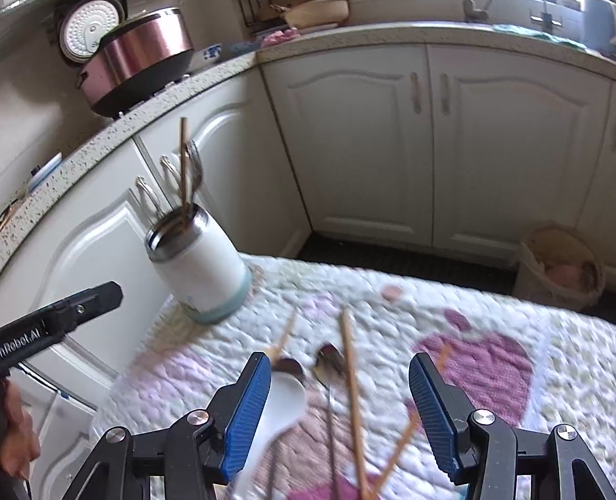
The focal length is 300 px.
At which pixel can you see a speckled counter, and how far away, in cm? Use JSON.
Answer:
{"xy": [381, 37], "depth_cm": 53.3}

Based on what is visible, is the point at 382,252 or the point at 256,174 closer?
the point at 256,174

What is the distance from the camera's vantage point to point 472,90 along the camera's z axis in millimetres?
542

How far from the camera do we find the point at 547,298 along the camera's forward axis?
1.695 feet

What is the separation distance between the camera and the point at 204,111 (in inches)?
24.30

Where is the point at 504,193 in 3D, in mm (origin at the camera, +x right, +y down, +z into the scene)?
(531, -173, 679)

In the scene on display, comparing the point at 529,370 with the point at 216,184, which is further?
the point at 216,184

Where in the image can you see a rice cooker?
[141, 58]

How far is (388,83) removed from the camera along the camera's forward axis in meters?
0.64

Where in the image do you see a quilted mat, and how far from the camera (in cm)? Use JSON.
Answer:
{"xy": [549, 328], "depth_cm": 22.9}

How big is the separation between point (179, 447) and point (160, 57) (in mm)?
737

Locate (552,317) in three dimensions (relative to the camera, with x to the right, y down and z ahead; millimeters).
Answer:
(265, 66, 236)

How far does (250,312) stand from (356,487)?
0.774ft

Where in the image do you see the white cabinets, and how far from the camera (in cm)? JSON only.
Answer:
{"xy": [367, 145], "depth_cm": 79.7}

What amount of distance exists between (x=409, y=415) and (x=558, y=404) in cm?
15.1

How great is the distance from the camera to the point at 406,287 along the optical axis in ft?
1.05

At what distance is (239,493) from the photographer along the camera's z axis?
20.0 cm

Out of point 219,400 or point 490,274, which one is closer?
point 219,400

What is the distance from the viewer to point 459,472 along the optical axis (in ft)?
0.17

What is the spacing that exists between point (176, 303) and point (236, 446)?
38.5 centimetres

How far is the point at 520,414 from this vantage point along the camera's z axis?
18.4cm
